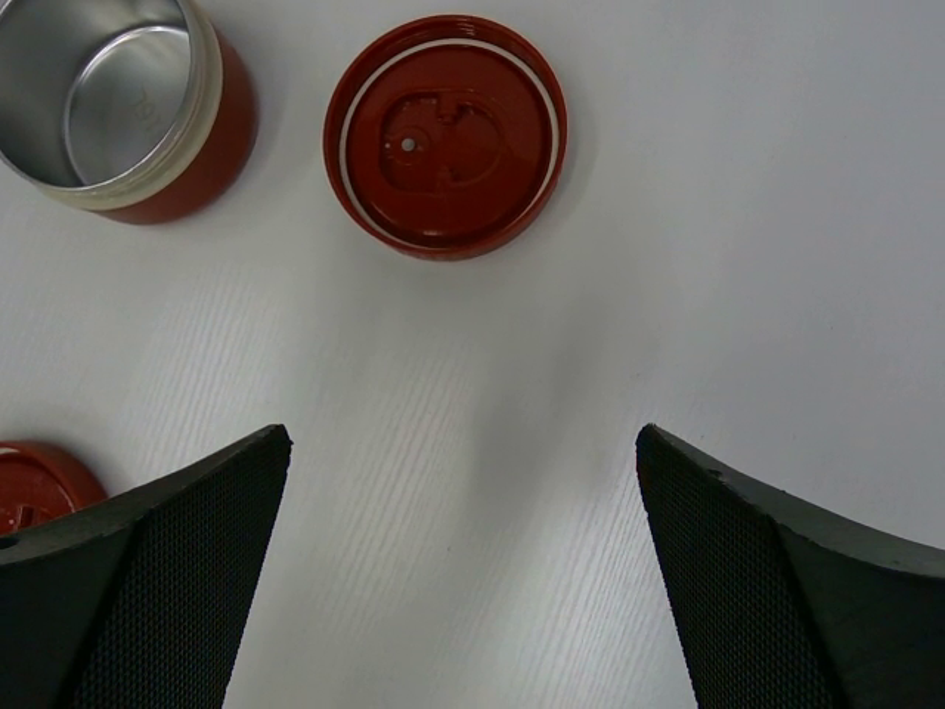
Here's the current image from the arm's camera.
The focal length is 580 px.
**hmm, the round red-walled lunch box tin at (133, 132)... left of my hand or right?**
For alignment with the round red-walled lunch box tin at (133, 132), the direction of travel is left.

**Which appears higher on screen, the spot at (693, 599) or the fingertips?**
The fingertips are higher in the image.

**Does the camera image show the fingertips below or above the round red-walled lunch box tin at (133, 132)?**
The fingertips appear below the round red-walled lunch box tin at (133, 132) in the camera image.

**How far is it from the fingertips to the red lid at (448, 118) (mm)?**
The distance from the fingertips to the red lid at (448, 118) is 192 millimeters.

